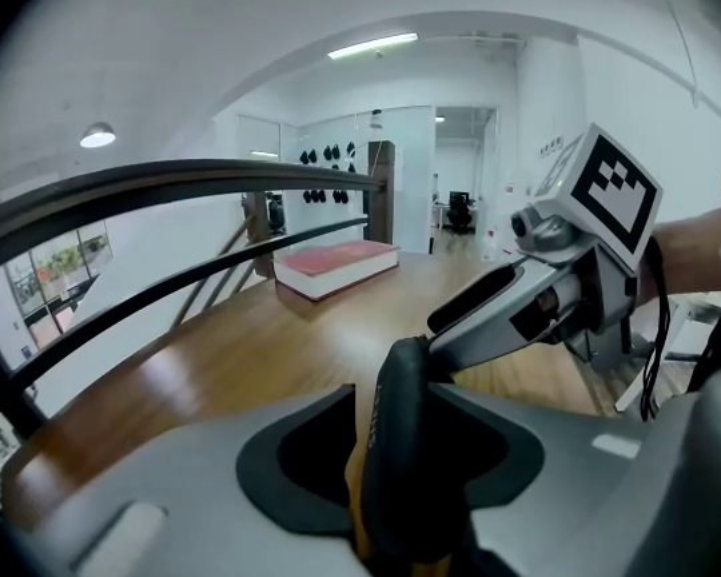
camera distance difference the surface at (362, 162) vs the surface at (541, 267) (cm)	286
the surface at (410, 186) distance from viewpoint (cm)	280
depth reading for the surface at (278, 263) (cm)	42
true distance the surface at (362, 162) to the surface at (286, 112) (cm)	166
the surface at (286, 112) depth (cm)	277
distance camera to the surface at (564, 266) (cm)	8
